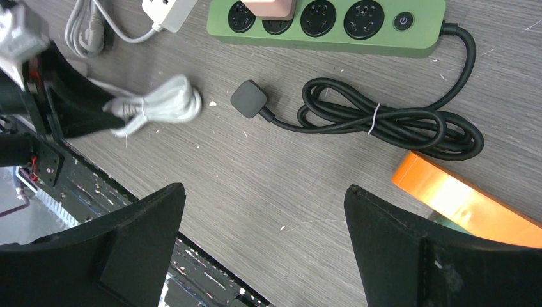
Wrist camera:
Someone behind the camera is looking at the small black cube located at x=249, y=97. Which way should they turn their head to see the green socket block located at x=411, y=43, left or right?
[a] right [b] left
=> a
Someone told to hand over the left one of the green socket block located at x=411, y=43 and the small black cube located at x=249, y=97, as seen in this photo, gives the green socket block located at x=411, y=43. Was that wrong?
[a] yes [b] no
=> a
